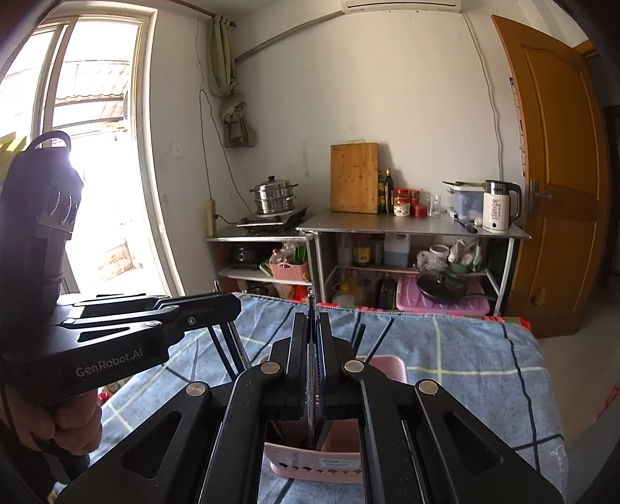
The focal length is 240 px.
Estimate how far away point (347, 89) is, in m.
1.223
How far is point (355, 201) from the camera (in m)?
1.425
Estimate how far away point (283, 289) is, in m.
1.664
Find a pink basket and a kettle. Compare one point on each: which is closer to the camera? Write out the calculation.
Pink basket: at (283, 271), depth ~ 132.2 cm
Kettle: at (498, 217), depth ~ 80.7 cm
Depths: 80.7 < 132.2
Closer: kettle
